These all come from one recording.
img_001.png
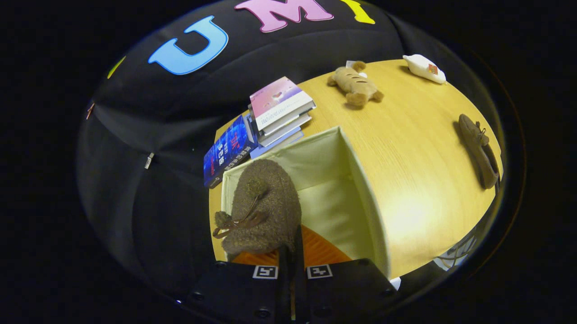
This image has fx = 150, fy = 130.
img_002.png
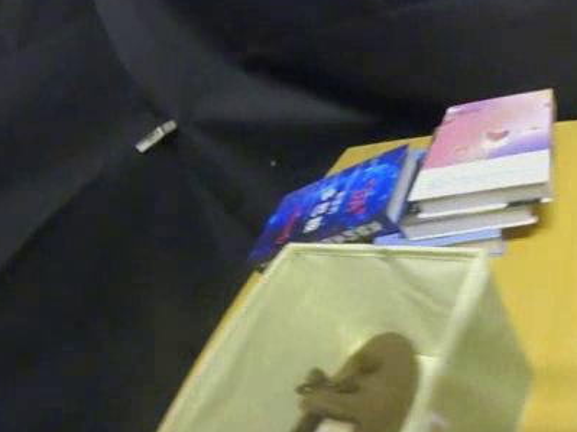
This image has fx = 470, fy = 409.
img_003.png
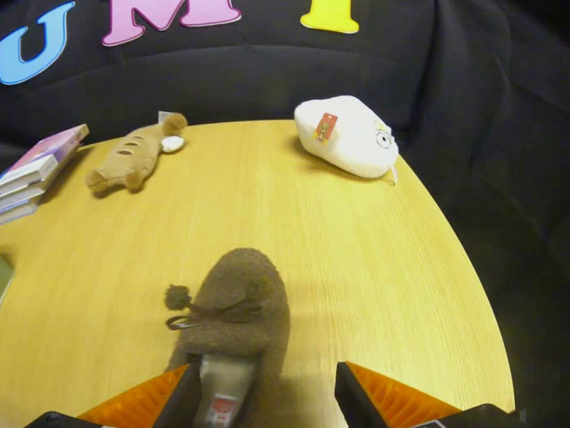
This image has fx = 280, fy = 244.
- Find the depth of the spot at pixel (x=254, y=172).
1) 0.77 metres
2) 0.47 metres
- 2) 0.47 metres
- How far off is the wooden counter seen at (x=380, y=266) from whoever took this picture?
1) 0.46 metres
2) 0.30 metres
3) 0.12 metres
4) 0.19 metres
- 2) 0.30 metres
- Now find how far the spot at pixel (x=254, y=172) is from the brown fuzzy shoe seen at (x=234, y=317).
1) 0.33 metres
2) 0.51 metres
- 1) 0.33 metres
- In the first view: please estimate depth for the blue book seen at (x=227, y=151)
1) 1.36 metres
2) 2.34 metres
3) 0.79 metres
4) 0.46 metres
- 4) 0.46 metres
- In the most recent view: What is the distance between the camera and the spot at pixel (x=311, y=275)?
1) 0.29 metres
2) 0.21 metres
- 1) 0.29 metres
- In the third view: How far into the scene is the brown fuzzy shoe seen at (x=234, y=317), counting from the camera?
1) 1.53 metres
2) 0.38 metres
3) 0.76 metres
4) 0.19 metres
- 4) 0.19 metres
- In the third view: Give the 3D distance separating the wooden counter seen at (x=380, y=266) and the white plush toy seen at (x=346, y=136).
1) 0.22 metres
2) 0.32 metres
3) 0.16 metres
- 1) 0.22 metres
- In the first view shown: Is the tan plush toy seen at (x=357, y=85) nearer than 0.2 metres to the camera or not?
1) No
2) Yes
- 1) No
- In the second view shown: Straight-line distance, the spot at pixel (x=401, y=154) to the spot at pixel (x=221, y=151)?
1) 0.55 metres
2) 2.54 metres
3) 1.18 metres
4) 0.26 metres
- 1) 0.55 metres
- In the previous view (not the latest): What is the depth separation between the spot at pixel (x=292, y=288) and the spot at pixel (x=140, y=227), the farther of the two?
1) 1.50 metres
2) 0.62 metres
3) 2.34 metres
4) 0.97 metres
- 2) 0.62 metres
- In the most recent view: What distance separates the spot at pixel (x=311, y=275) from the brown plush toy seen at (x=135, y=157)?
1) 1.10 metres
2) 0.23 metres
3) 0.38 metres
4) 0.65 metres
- 3) 0.38 metres
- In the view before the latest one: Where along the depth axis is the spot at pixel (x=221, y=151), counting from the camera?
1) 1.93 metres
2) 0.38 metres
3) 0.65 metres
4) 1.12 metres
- 4) 1.12 metres
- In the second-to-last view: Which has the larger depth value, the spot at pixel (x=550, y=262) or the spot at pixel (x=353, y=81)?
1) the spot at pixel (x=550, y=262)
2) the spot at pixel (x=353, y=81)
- 2) the spot at pixel (x=353, y=81)
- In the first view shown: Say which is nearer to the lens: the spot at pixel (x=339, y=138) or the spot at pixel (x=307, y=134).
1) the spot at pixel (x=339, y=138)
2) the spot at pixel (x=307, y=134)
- 1) the spot at pixel (x=339, y=138)
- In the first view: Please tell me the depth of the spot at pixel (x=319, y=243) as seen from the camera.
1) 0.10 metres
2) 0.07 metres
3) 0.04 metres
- 1) 0.10 metres
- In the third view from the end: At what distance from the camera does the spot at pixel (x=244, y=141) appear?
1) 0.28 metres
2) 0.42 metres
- 2) 0.42 metres
